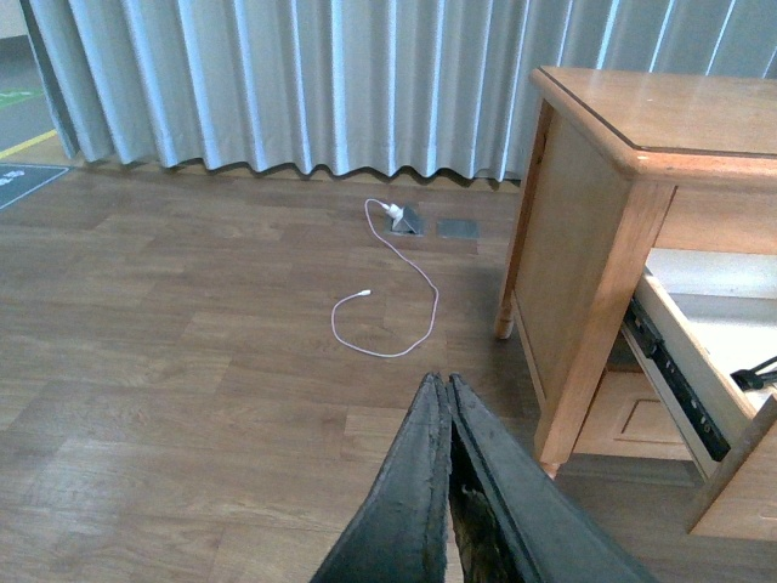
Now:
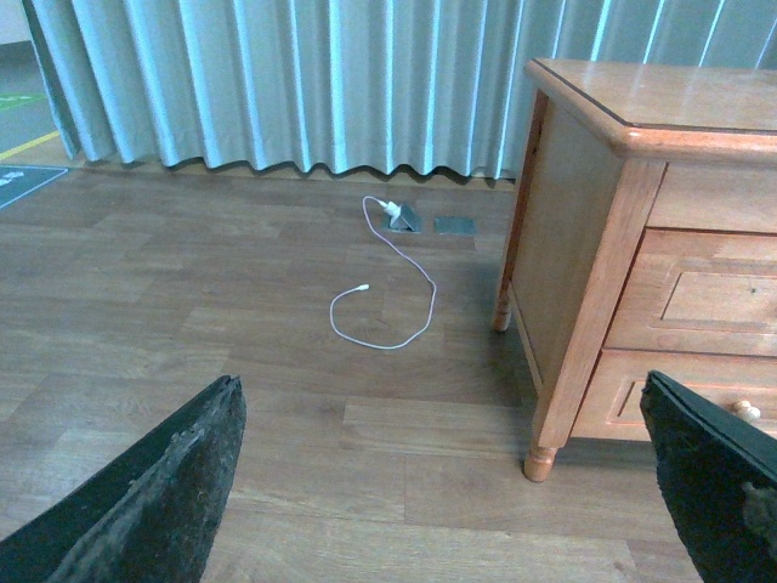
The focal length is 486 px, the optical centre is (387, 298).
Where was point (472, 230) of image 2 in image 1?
[475, 233]
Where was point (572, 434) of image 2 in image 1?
[574, 450]
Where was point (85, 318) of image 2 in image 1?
[85, 324]
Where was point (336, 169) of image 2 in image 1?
[338, 170]
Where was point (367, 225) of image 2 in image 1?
[369, 227]
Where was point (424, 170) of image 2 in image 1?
[427, 172]
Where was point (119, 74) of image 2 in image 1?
[120, 74]
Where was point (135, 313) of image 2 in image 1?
[135, 319]
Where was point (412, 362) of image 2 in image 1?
[413, 371]
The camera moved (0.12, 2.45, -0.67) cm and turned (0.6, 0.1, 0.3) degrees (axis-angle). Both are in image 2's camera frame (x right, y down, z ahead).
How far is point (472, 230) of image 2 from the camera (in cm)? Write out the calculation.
In image 1: (475, 233)
Lens distortion: small
Corrected for the turn = (475, 233) rotated by (-0.6, -0.1, -0.3) degrees = (474, 238)
Shift in y = 238 − 230 = 8 px, too small to triangulate
Depth ≈ 142.0 cm
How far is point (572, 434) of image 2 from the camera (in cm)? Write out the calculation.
In image 1: (574, 450)
Lens distortion: small
Corrected for the turn = (574, 450) rotated by (-0.6, -0.1, -0.3) degrees = (574, 455)
Shift in y = 455 − 434 = 21 px
Pixels from centre = 455 − 298 = 157 px
Depth = (focal length × move down − pixels from centre × move ahead) ÷ shift = (486 × 2.45 − 157 × (-0.67)) ÷ 21 = (1190.7 − (-105.19)) ÷ 21 = 1295.89 ÷ 21 = 61.7 cm
